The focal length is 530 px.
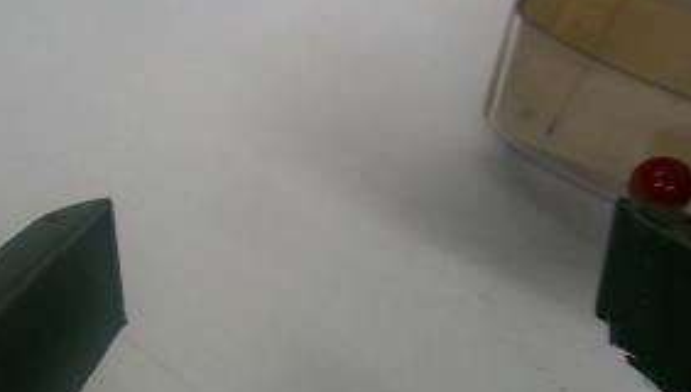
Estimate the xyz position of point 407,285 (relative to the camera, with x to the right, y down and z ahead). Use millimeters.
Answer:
(24, 35, 210)

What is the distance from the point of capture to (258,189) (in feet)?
0.773

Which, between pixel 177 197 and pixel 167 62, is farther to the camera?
pixel 167 62

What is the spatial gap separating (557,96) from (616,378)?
0.109m

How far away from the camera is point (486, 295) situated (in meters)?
0.206

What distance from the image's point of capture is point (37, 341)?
68 millimetres

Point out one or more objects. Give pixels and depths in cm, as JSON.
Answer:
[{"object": "small red knob", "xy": [662, 180], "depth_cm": 16.1}]

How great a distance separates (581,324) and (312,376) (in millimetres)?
100

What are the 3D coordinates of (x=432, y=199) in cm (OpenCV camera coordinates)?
(3.6, 0.1, 22.8)

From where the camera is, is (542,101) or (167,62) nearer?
(542,101)

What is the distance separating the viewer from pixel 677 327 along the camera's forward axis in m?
0.084

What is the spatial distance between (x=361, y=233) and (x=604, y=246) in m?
0.094

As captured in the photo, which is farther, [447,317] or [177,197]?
[177,197]

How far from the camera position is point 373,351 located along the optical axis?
198 mm

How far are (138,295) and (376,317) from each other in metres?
0.098

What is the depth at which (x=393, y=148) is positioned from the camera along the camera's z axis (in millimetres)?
242

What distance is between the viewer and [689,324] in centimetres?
8.1

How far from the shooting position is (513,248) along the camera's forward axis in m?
0.215
